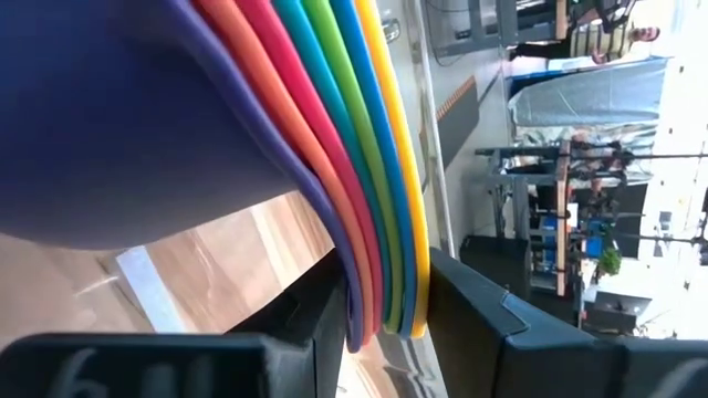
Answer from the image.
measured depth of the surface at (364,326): 0.10 metres
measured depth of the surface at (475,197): 3.29 metres
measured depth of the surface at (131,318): 0.12 metres
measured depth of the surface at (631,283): 3.39 metres
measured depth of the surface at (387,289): 0.09 metres
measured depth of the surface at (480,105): 3.27 metres
